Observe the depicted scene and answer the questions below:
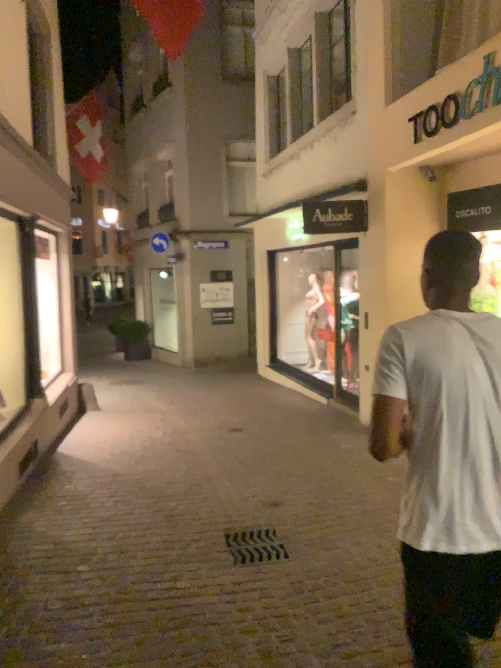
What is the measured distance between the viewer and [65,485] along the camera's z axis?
4.72m

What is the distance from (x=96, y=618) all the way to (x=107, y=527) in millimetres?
1134

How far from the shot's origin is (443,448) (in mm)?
1503

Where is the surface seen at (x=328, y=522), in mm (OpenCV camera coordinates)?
(554, 1363, 3924)

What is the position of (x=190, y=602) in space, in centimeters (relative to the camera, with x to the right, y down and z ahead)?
(-31, 144, 293)

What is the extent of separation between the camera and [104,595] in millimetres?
3010

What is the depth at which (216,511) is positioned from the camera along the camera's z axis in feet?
13.7

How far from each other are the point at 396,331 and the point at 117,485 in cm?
375

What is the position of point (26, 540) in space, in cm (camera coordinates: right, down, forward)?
(-147, 140, 369)

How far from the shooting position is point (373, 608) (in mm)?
2836

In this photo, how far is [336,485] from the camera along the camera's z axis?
15.1 feet

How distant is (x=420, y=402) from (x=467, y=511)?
31 cm

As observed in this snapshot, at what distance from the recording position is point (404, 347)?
5.03ft

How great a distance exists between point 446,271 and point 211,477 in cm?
369

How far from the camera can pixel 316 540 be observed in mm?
3652

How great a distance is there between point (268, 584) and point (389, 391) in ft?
6.63

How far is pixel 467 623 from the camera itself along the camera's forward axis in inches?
68.1
